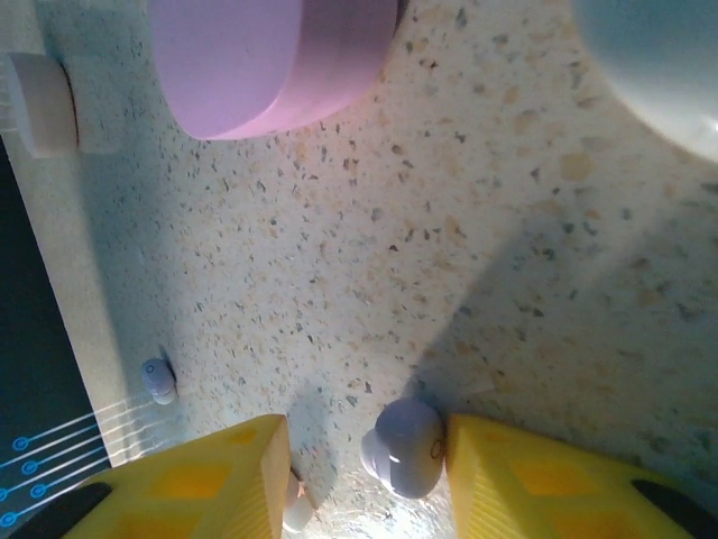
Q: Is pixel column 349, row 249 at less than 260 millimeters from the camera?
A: yes
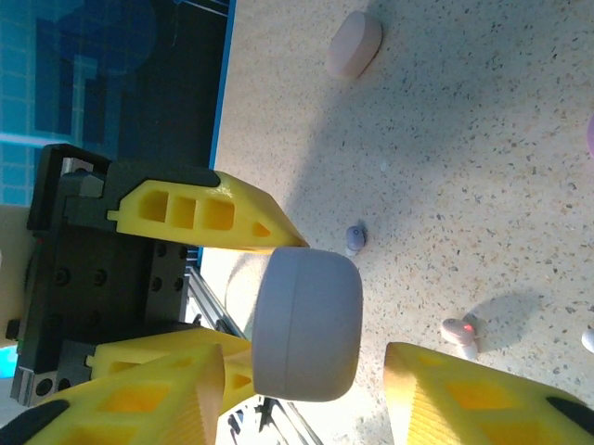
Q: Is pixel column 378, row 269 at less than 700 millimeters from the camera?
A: yes
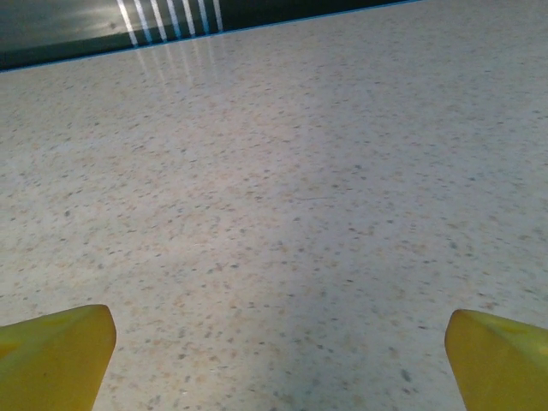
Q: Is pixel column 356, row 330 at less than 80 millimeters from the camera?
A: no
